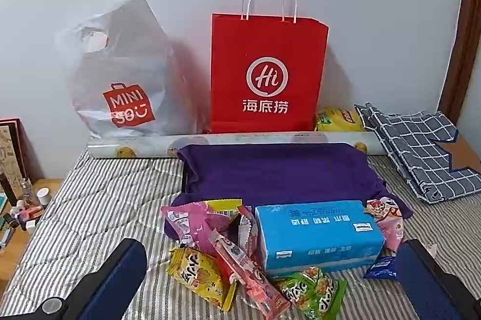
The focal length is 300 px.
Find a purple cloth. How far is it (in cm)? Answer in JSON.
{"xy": [275, 172], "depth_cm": 55.9}
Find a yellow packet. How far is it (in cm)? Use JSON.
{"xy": [192, 267], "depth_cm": 30.3}
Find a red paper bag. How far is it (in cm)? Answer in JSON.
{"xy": [267, 60], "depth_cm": 57.4}
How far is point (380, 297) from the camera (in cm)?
33.0
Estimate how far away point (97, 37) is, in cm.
41.8
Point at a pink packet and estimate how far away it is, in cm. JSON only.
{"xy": [386, 212], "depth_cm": 39.0}
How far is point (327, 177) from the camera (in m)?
0.555
